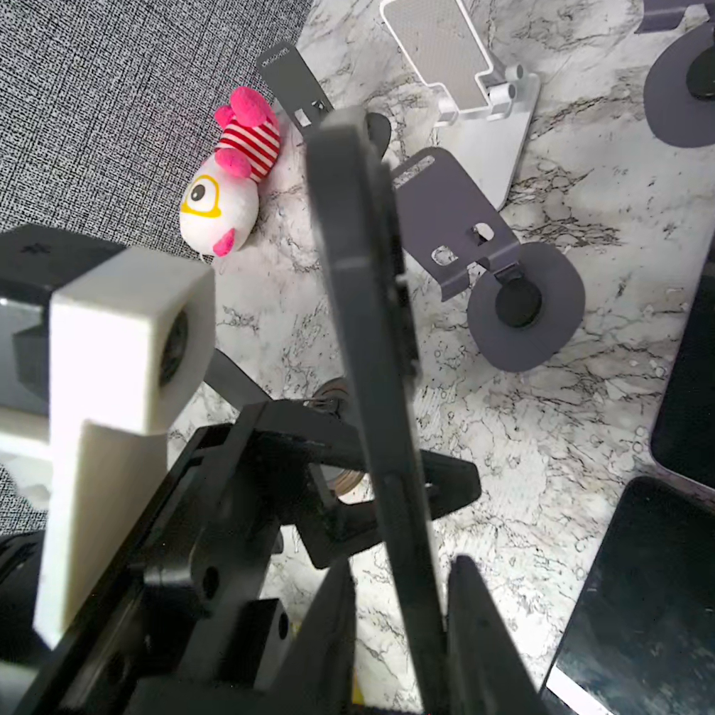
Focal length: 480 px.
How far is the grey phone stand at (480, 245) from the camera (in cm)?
29.4
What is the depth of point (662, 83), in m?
0.306
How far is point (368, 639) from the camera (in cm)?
33.7
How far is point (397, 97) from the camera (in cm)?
49.3
